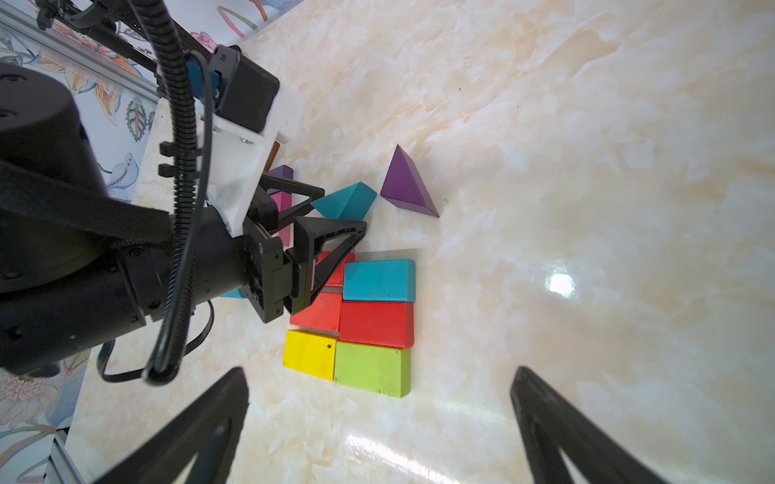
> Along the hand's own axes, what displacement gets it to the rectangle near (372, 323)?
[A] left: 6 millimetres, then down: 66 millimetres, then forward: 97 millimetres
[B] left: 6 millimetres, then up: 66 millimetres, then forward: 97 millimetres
A
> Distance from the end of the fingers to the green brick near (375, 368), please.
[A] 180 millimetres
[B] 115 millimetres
B
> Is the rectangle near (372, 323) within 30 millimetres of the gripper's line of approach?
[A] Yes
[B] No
B
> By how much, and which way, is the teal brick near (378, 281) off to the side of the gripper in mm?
Left: 2 millimetres
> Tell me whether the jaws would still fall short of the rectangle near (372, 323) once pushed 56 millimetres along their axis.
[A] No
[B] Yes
B
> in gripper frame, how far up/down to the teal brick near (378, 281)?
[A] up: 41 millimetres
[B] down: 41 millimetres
B
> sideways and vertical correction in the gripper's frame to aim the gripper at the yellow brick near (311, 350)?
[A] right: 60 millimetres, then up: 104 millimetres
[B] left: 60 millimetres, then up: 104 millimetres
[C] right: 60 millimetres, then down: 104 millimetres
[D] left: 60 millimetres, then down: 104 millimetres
D
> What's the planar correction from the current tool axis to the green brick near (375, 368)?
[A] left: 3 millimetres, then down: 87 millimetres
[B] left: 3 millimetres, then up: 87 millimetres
A
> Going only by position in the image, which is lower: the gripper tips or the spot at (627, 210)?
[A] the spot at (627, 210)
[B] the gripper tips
B
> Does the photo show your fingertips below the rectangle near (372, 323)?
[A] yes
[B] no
A
